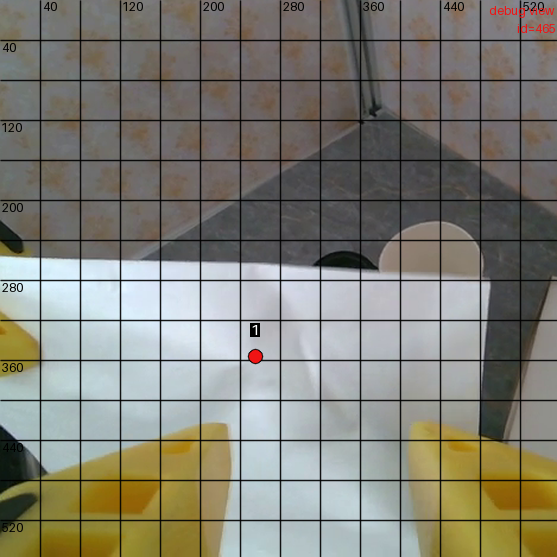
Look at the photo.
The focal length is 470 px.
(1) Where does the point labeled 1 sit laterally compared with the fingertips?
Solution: left by 1.8 cm
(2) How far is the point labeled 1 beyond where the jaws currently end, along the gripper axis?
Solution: ~3.8 cm
